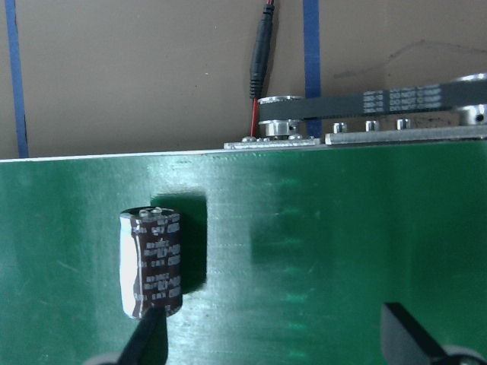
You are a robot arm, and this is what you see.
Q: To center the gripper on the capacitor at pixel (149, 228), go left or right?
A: Left for the capacitor at pixel (149, 228).
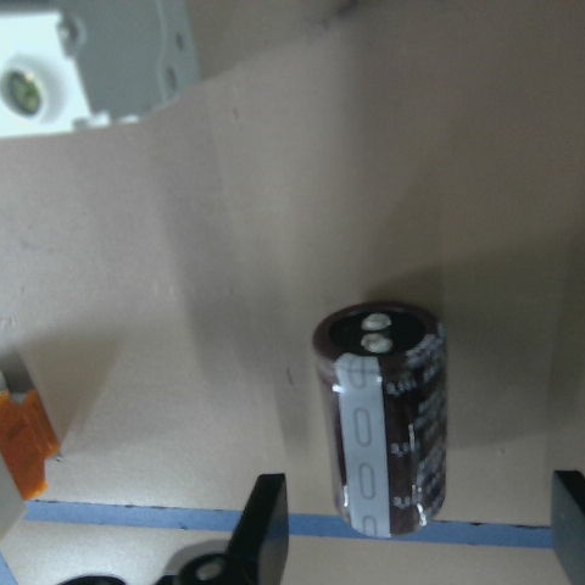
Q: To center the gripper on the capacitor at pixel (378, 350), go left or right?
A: Left for the capacitor at pixel (378, 350).
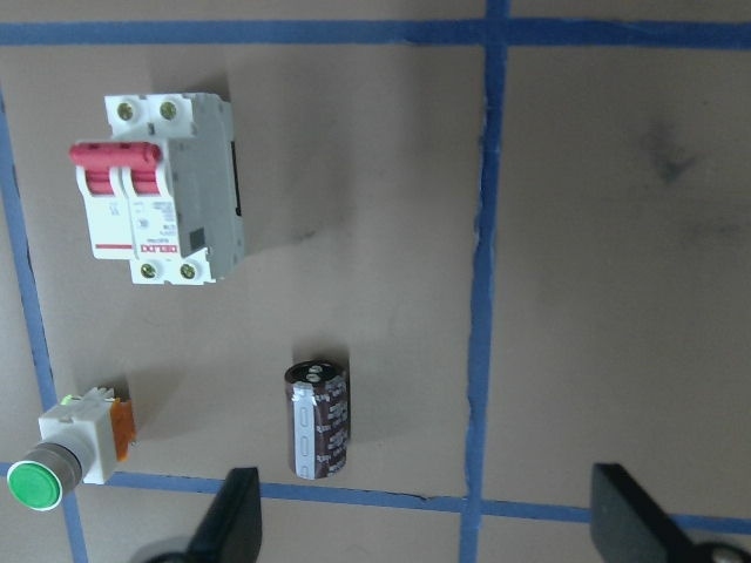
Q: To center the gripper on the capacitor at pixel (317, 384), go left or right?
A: Left for the capacitor at pixel (317, 384).
